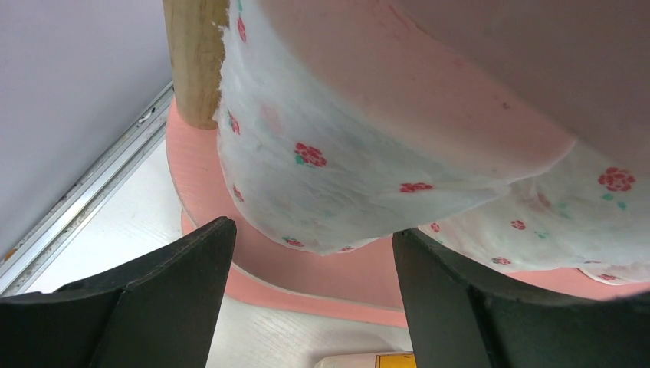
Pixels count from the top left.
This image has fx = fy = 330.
Behind the point at (236, 128), at a greater camera distance, sits the point at (461, 235), by 6.4 cm.
Seen from the camera, the point at (306, 172) lies at a depth of 10.1 cm.
The depth of the point at (359, 181) is 9.6 cm.
